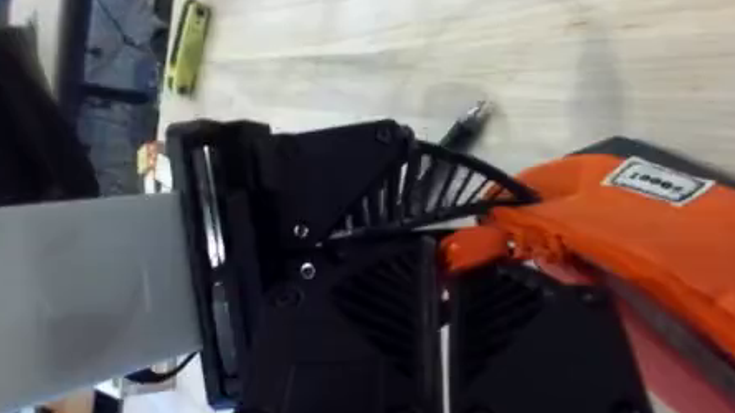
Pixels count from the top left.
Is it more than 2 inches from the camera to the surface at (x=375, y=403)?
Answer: Yes
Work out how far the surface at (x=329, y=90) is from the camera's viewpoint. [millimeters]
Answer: Roughly 495 millimeters
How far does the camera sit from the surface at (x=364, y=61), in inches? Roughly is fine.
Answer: Roughly 18 inches
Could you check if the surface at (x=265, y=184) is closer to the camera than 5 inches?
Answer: No
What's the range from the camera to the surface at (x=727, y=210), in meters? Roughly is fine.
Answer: Roughly 0.20 meters
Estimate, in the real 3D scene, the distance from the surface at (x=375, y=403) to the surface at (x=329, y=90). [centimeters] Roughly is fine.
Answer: Roughly 40 centimeters
